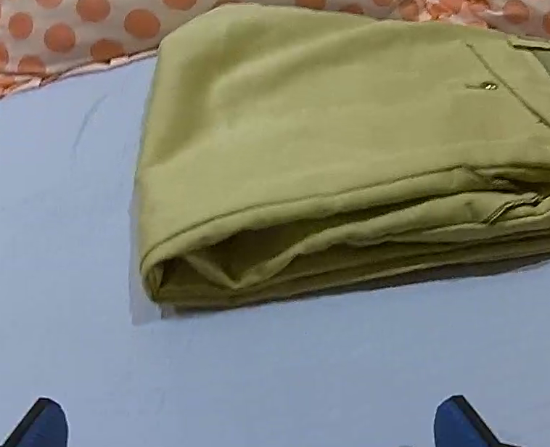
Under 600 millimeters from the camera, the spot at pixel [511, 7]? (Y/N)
Y.
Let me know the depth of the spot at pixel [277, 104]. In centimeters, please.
23.9 centimeters.
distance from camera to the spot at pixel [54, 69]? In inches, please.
13.6 inches.
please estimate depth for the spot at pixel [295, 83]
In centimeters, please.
25.1 centimeters.
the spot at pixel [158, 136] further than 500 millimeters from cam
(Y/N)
N.
